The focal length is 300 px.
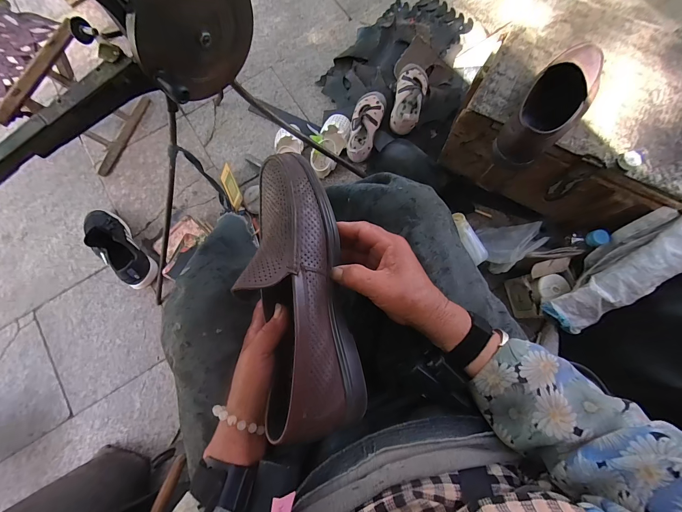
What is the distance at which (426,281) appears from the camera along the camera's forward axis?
28.9 centimetres

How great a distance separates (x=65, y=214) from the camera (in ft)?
2.821

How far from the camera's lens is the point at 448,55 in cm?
87.4

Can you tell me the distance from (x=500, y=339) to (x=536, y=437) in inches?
3.16

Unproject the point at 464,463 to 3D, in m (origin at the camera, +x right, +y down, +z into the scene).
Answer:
(0.109, 0.183, 0.268)

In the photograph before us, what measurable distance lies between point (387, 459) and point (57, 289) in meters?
0.981

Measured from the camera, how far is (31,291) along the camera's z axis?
82.8 cm

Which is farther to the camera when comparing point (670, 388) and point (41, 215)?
point (41, 215)

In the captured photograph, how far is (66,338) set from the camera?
2.603 feet

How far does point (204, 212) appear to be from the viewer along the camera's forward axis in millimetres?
827

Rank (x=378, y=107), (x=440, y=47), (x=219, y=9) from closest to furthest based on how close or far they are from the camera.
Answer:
1. (x=219, y=9)
2. (x=378, y=107)
3. (x=440, y=47)

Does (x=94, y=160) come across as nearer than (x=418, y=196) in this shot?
No

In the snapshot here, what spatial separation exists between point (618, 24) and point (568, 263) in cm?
48.5

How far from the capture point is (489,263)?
70.3 cm

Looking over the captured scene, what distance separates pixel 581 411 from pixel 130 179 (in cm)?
106.3

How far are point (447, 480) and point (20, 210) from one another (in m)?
1.235

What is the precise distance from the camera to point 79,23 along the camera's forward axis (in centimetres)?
35.7

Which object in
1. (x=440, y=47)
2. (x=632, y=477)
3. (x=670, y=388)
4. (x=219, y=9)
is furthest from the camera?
(x=440, y=47)

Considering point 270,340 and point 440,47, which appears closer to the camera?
point 270,340

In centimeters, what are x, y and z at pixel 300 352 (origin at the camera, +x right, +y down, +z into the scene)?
(-3.4, 8.2, 25.9)

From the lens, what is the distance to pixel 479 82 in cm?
60.1

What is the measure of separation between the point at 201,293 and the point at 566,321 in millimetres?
633

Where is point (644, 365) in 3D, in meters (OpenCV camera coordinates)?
(0.565, 0.204, 0.564)
